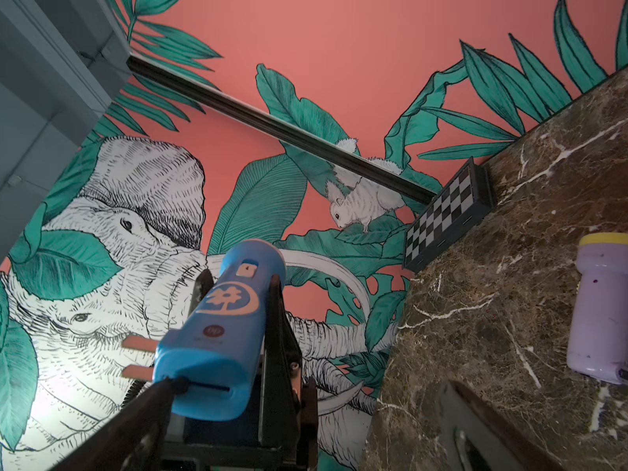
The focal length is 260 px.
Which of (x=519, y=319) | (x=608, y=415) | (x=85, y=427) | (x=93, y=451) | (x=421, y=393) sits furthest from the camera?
(x=85, y=427)

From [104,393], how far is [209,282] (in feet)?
2.230

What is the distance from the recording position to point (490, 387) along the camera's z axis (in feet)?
1.141

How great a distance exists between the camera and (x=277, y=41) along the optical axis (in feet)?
1.814

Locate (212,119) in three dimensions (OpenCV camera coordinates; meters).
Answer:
(-0.295, -0.312, 0.761)

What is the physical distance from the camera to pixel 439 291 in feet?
1.772

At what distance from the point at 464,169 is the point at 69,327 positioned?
0.938m

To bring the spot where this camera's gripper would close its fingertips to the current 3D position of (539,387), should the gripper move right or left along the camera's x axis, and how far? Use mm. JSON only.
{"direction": "right", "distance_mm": 249}

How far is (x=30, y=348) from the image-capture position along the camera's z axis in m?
0.570

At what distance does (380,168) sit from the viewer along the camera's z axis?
0.773 m

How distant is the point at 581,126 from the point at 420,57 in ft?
0.835

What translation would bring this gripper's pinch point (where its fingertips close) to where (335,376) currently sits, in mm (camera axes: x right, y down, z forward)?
(56, 276, 560)

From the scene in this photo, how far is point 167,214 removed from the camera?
0.680 m

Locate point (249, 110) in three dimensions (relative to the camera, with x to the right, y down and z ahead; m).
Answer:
(-0.187, -0.333, 0.759)

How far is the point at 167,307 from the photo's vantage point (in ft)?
2.071

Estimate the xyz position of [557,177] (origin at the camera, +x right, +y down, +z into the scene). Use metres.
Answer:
(0.339, -0.075, 0.381)

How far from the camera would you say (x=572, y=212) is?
0.339 metres

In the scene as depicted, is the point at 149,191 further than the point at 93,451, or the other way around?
the point at 149,191

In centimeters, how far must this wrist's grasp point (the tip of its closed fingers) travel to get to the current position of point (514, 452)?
5.9

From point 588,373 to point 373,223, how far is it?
54.9 cm

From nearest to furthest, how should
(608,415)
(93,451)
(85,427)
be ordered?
1. (93,451)
2. (608,415)
3. (85,427)

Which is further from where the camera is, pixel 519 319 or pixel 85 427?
pixel 85 427

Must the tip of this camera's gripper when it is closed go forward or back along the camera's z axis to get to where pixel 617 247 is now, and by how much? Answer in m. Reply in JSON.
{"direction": "forward", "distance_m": 0.149}

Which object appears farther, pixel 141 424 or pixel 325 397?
pixel 325 397

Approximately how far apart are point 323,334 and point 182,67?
77.2 cm

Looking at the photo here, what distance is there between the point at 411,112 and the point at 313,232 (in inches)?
13.87

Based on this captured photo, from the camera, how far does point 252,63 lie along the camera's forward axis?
24.63 inches
